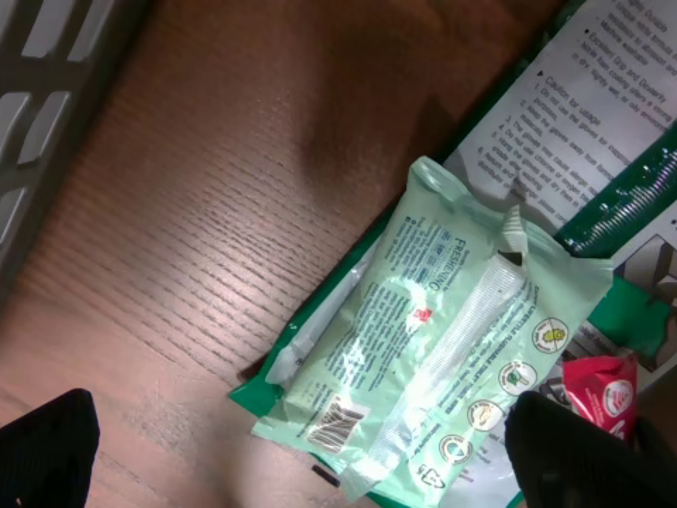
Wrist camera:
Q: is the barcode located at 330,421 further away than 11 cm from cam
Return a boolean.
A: true
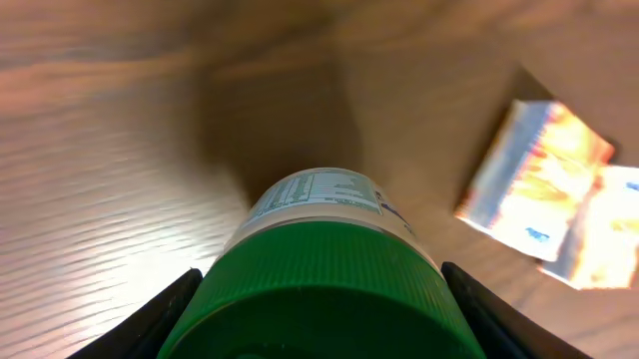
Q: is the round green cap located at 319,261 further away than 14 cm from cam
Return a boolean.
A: false
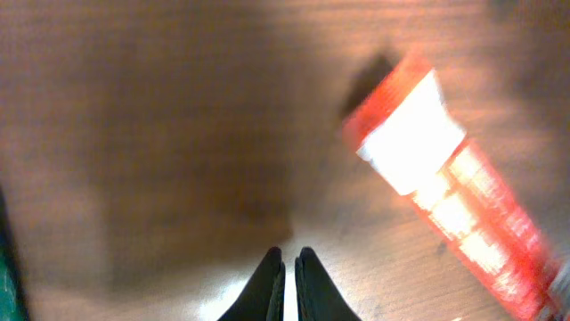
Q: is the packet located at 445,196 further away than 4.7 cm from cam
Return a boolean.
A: true
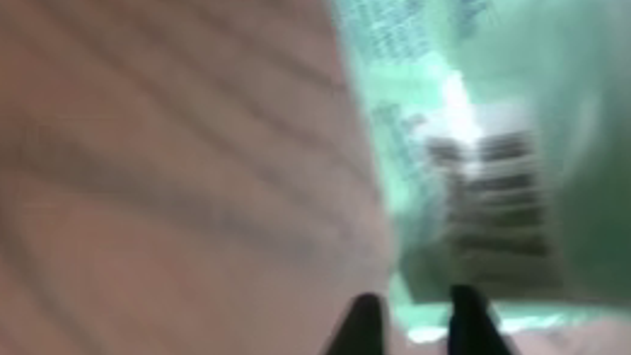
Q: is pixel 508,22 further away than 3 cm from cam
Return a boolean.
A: true
